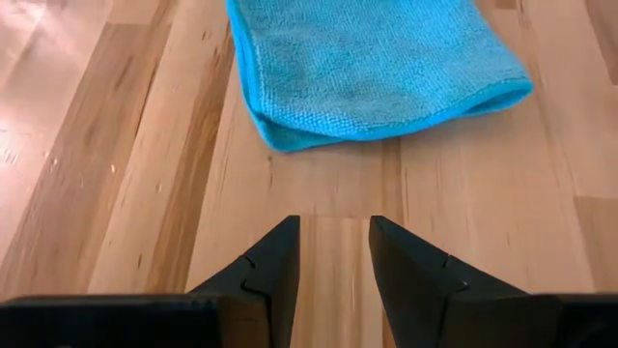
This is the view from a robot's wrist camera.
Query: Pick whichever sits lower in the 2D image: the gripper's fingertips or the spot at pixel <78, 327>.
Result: the spot at pixel <78, 327>
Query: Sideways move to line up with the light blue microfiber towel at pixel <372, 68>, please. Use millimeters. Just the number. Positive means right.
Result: +23
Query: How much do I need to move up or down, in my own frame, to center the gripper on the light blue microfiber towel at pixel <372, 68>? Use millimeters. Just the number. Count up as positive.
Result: +53
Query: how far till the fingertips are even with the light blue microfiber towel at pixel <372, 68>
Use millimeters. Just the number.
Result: 83
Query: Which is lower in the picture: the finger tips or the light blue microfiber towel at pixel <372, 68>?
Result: the finger tips
